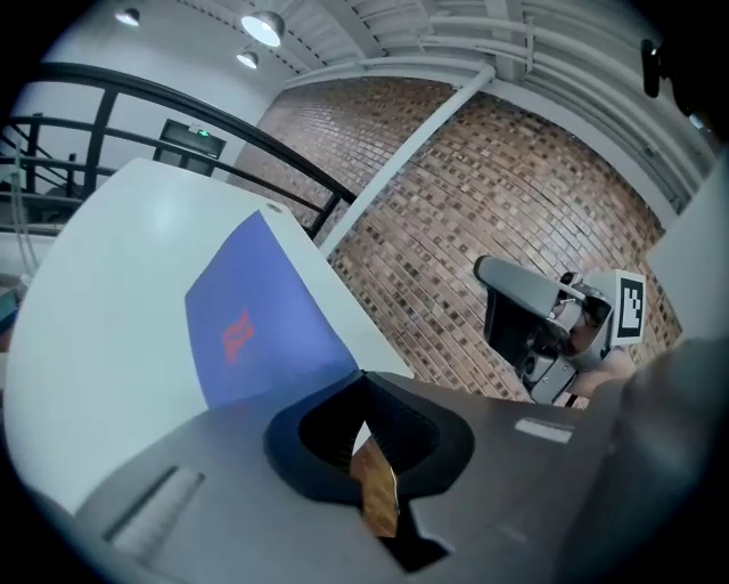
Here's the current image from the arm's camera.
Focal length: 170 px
(1) Which of the surface at (447, 301) and the surface at (285, 142) is the camera farther from?
Solution: the surface at (285, 142)
(2) Could you work out the distance between the surface at (306, 147) and the surface at (391, 278)? Roughly is fine.
Solution: about 205 centimeters
(3) how about the surface at (267, 156), is it farther than 500 centimeters from the camera
True or false?
Solution: false
(4) Please tell me whether the surface at (391, 278) or the surface at (306, 147) is farther from the camera.
Solution: the surface at (306, 147)
(5) Is the surface at (365, 138) nearer the camera than the surface at (442, 372) is? True or false?
Solution: false
